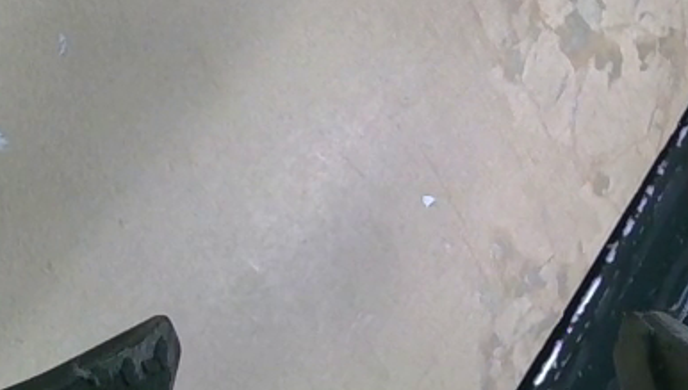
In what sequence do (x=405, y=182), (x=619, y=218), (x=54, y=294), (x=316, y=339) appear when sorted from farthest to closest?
(x=619, y=218) → (x=405, y=182) → (x=316, y=339) → (x=54, y=294)

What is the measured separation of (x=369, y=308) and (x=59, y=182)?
126 millimetres

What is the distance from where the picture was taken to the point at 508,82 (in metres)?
0.355

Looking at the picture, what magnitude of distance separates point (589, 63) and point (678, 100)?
74 mm

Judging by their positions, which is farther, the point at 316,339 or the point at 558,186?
the point at 558,186

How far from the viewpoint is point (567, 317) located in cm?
37.0

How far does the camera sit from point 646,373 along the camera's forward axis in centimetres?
14.0

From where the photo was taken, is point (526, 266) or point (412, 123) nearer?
point (412, 123)

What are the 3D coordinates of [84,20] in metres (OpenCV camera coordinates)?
(-0.084, -0.058, 0.267)

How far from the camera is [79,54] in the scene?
10.48 inches

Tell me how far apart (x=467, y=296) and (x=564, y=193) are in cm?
7.7

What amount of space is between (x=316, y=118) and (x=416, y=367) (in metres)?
0.114

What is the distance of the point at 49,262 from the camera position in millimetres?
261

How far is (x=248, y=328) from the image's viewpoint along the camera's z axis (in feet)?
0.958

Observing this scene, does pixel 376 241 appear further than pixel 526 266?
No

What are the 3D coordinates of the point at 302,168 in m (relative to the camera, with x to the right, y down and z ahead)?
(-0.015, -0.010, 0.304)

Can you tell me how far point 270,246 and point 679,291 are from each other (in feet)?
0.792

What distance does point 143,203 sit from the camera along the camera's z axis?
0.275 m

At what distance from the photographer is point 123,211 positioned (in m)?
0.272

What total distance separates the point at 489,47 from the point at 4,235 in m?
0.213

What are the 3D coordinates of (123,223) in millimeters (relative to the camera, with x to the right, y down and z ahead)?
(-73, 10, 272)

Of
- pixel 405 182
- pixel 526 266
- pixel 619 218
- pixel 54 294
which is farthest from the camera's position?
pixel 619 218

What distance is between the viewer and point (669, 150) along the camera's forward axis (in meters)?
0.410
